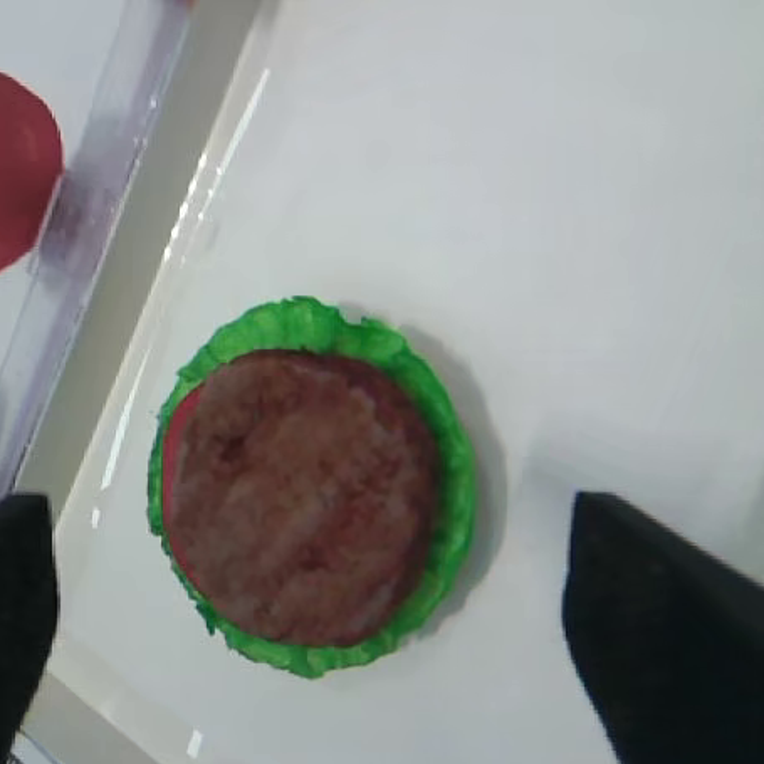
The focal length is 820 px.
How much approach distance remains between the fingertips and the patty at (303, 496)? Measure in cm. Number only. 10.9
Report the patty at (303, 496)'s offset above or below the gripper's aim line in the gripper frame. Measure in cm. 5.4 down
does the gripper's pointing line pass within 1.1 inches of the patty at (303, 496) no
